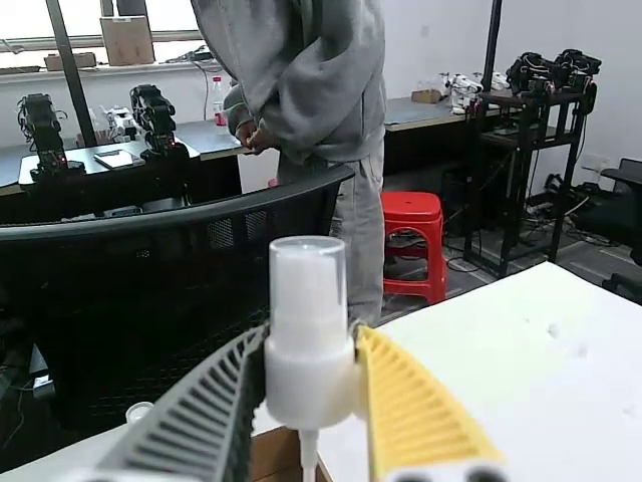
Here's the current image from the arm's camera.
**Distance of the spot at x=462, y=387 from the lens?
1) 0.246m
2) 0.457m
3) 0.850m**
2

**Is it the spot at x=310, y=422 or the spot at x=118, y=468 that's closer to the camera?
1) the spot at x=310, y=422
2) the spot at x=118, y=468**
2

**What's the depth of the spot at x=299, y=323 in this frame?
1) 0.105m
2) 0.053m**
1

**Which is farther out, the spot at x=419, y=341 or the spot at x=437, y=276?
1) the spot at x=419, y=341
2) the spot at x=437, y=276**
2

**Let me know the depth of the spot at x=623, y=334.
1) 0.331m
2) 0.528m**
2

